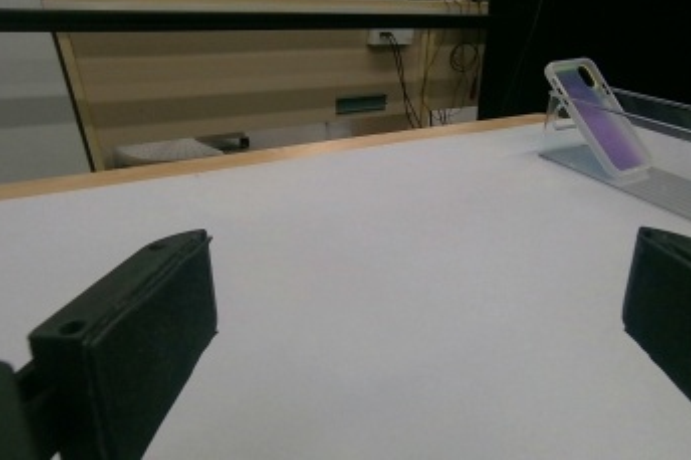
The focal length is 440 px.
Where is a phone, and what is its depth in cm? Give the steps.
Pixel: (573, 75)
Endpoints: (564, 60), (634, 173)
Apparent span = sqrt((634 - 564)^2 + (173 - 60)^2) = 133 px
Real span ≈ 14.8 cm
Depth = focal length * real span / apparent span = 440 * 14.8 / 133 = 49.0 cm
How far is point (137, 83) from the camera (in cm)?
124.4
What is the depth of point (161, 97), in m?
1.29
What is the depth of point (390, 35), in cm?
153.0
